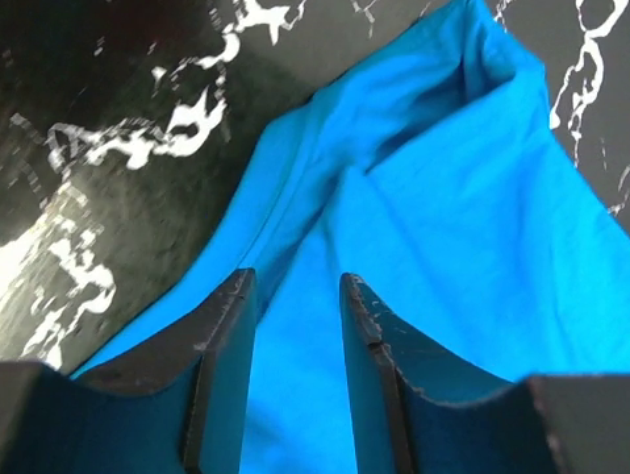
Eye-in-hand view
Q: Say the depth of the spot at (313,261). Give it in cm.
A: 20.6 cm
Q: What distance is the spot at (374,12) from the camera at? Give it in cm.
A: 20.7 cm
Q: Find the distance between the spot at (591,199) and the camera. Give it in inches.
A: 9.4 in
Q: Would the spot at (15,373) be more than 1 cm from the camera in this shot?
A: yes
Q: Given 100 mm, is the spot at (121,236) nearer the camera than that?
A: no
